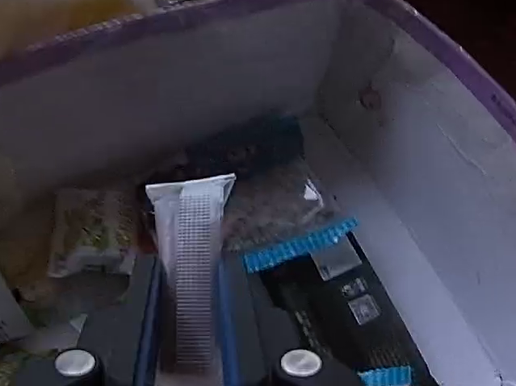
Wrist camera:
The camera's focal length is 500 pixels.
The small snack at 92,219 width? A rough figure will do. Spell it out.
Four centimetres.
What's the range from the camera to the small snack at 92,219? A rough figure will do. Spell it out.
Twenty-five centimetres.
